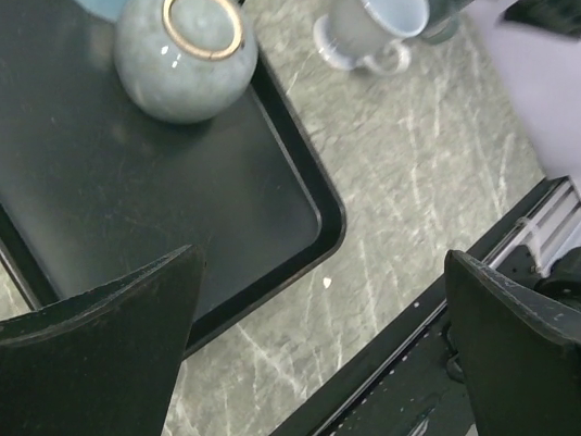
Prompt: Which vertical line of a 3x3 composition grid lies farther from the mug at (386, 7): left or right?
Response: Left.

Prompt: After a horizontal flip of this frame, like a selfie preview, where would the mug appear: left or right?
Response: Left.

